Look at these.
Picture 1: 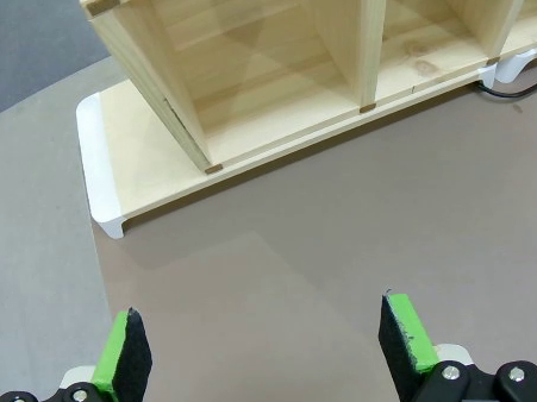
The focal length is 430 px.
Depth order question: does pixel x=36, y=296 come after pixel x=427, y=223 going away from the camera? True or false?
True.
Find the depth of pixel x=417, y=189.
0.509 meters.
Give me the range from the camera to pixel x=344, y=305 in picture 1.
0.481 meters.
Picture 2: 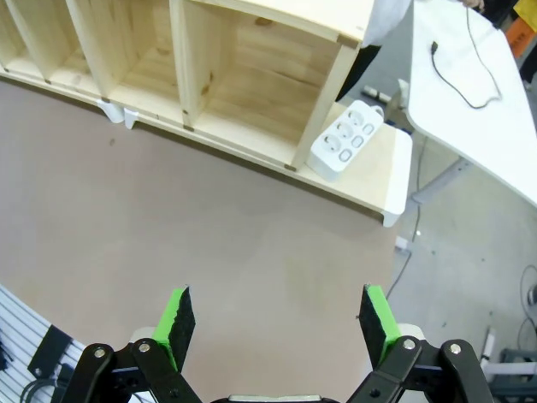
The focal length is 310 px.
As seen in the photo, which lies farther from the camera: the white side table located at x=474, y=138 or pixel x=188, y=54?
The white side table located at x=474, y=138.
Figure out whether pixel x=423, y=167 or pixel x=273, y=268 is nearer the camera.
Pixel x=273, y=268.
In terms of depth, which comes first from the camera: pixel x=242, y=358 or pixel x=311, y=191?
Pixel x=242, y=358.
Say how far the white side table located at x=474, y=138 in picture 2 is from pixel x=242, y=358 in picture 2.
0.827 meters.
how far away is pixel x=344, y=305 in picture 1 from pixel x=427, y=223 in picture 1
0.139 meters.
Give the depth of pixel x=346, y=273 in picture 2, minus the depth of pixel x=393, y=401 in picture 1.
0.092 meters.
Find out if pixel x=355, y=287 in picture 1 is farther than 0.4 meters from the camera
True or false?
True.
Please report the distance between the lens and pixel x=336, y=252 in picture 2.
0.541 meters.
